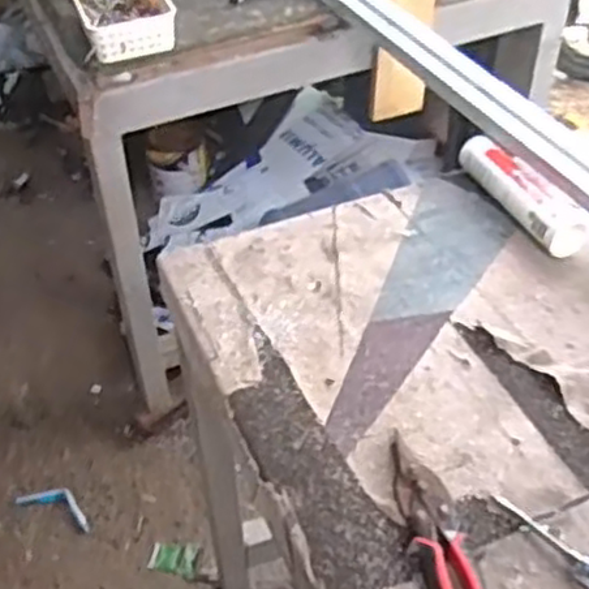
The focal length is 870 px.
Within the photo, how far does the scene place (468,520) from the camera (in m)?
0.79

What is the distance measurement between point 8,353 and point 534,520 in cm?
155.4

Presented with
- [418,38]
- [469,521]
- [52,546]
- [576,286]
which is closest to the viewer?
[469,521]

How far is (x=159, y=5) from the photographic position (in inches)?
56.51

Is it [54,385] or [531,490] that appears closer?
[531,490]

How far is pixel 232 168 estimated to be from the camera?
2449 mm

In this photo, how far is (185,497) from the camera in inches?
68.04

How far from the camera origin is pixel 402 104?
1.58m

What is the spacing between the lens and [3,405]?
189.8cm

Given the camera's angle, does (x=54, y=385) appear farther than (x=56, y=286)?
No

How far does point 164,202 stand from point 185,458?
84.9cm

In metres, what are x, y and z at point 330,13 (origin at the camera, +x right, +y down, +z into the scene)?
(0.056, -0.462, 1.481)

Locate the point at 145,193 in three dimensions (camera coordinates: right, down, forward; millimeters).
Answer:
(-413, -274, 2386)

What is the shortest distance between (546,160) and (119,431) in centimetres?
109.8

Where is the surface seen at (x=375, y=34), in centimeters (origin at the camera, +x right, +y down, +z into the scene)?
(13.1, -42.3, 146.9)

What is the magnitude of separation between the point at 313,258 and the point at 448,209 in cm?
19.7

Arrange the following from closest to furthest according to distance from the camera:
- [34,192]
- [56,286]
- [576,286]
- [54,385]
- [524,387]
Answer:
[524,387], [576,286], [54,385], [56,286], [34,192]

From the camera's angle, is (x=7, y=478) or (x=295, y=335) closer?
(x=295, y=335)

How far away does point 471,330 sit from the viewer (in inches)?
38.28

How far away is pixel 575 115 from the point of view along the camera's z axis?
2717 millimetres

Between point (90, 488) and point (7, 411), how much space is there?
295 millimetres

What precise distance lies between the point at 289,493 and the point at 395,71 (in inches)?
37.26

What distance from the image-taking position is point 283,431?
0.87 m
